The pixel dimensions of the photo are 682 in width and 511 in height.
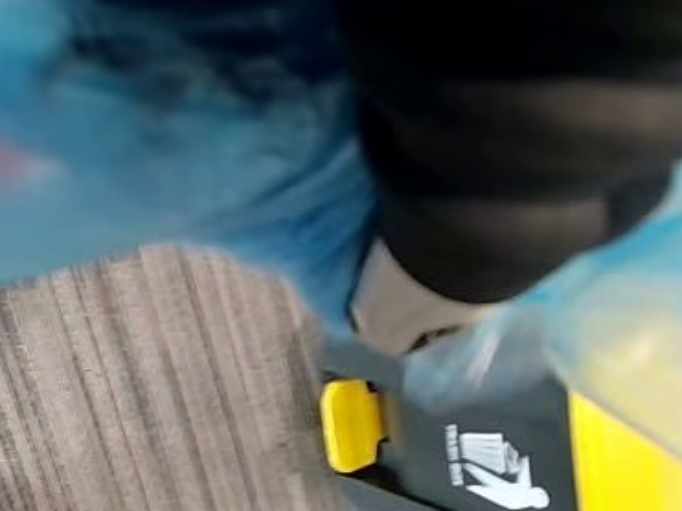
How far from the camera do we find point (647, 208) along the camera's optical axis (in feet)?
0.246

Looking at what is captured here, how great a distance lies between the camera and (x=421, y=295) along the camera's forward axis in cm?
8.9

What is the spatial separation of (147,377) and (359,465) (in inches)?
11.41

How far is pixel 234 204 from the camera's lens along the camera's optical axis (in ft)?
0.300

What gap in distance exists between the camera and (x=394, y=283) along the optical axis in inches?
3.59

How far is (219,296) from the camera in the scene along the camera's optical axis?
0.701 meters

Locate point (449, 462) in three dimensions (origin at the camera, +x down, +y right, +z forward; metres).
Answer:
(0.212, 0.111, 0.568)

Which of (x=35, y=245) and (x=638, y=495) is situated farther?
(x=638, y=495)

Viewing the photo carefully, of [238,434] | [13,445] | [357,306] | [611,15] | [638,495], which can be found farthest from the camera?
[238,434]

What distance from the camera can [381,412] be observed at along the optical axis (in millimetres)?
672

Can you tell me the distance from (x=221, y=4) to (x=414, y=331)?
61 millimetres

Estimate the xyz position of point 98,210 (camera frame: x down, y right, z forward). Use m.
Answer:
(-0.008, -0.041, 0.092)

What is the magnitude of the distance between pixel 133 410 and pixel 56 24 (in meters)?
0.624

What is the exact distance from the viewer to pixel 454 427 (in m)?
0.556

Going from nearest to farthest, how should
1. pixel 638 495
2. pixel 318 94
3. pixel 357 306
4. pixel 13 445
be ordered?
1. pixel 318 94
2. pixel 357 306
3. pixel 638 495
4. pixel 13 445

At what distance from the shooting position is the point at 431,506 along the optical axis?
60.7cm

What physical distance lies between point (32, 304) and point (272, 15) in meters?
0.592

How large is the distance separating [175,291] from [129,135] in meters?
0.608

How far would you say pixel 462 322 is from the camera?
0.095 metres

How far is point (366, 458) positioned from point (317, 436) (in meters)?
0.119

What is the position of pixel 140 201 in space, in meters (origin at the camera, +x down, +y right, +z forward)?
(-0.009, -0.034, 0.091)

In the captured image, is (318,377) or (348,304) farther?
(318,377)
